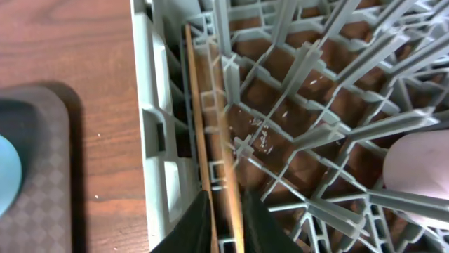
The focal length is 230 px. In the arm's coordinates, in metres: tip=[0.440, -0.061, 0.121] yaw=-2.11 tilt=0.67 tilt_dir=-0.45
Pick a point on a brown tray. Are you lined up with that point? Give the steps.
Brown tray: at (35, 183)
Spot straight below the gripper: (231, 194)
Error right in the picture ~ -0.202 m
Error up in the picture ~ 0.007 m
Picture right, in the arm's axes = (cos(yaw), sin(yaw)) = (cos(-2.11), sin(-2.11)) = (-0.513, -0.858)
Picture up, in the arm's axes = (-sin(yaw), cos(yaw)) = (0.858, -0.513)
Move = error right * picture right + error up * picture up = -0.202 * (-0.513, -0.858) + 0.007 * (0.858, -0.513) = (0.110, 0.170) m
New position = tip + move = (0.440, -0.061) + (0.110, 0.170) = (0.550, 0.109) m
Distance to move = sqrt(0.110**2 + 0.170**2) = 0.202 m
Lined up (within 0.02 m)? 0.202 >= 0.02, so no
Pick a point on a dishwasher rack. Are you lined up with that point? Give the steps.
Dishwasher rack: at (151, 161)
Spot straight below the gripper: (231, 194)
Error right in the picture ~ -0.043 m
Error up in the picture ~ 0.022 m
Picture right, in the arm's axes = (cos(yaw), sin(yaw)) = (cos(-2.11), sin(-2.11)) = (-0.513, -0.858)
Picture up, in the arm's axes = (-sin(yaw), cos(yaw)) = (0.858, -0.513)
Move = error right * picture right + error up * picture up = -0.043 * (-0.513, -0.858) + 0.022 * (0.858, -0.513) = (0.041, 0.026) m
New position = tip + move = (0.440, -0.061) + (0.041, 0.026) = (0.481, -0.035) m
Distance to move = sqrt(0.041**2 + 0.026**2) = 0.049 m
Lined up (within 0.02 m)? 0.049 >= 0.02, so no
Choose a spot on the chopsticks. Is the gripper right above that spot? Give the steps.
Chopsticks: at (198, 130)
Spot straight below the gripper: (231, 194)
Error right in the picture ~ -0.030 m
Error up in the picture ~ 0.056 m
Picture right, in the arm's axes = (cos(yaw), sin(yaw)) = (cos(-2.11), sin(-2.11)) = (-0.513, -0.858)
Picture up, in the arm's axes = (-sin(yaw), cos(yaw)) = (0.858, -0.513)
Move = error right * picture right + error up * picture up = -0.030 * (-0.513, -0.858) + 0.056 * (0.858, -0.513) = (0.063, -0.003) m
New position = tip + move = (0.440, -0.061) + (0.063, -0.003) = (0.503, -0.064) m
Distance to move = sqrt(0.063**2 + (-0.003)**2) = 0.063 m
Lined up (within 0.02 m)? 0.063 >= 0.02, so no
